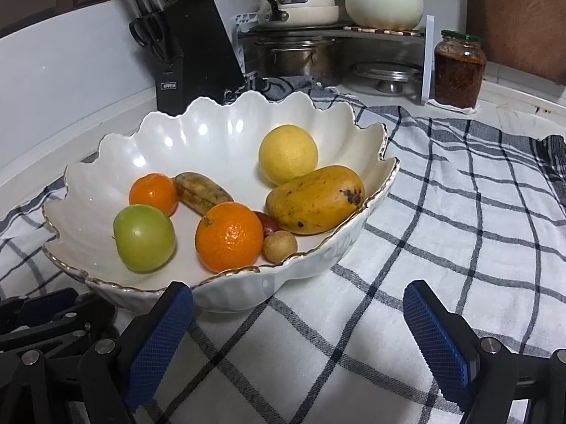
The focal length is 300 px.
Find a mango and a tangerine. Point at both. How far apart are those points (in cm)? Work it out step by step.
Mango: at (308, 205), depth ≈ 20.3 cm
Tangerine: at (231, 234), depth ≈ 17.8 cm
Difference in the image plane ≈ 5.1 cm
Depth difference = 20.3 - 17.8 = 2.5 cm
Distance = sqrt(difference in the image plane^2 + depth difference^2) = sqrt(5.1^2 + 2.5^2) = 5.7 cm
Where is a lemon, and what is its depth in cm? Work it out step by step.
Location: (287, 149)
Opposite edges: (259, 163), (314, 141)
Apparent size = sqrt((314 - 259)^2 + (163 - 141)^2) = 59 px
Real size ≈ 5.2 cm
Depth = focal length * real size / apparent size = 300 * 5.2 / 59 = 26.4 cm
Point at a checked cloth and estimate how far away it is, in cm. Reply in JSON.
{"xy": [314, 392], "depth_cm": 13.6}
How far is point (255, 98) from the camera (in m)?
0.334
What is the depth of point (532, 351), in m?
0.135
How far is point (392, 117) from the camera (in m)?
0.406
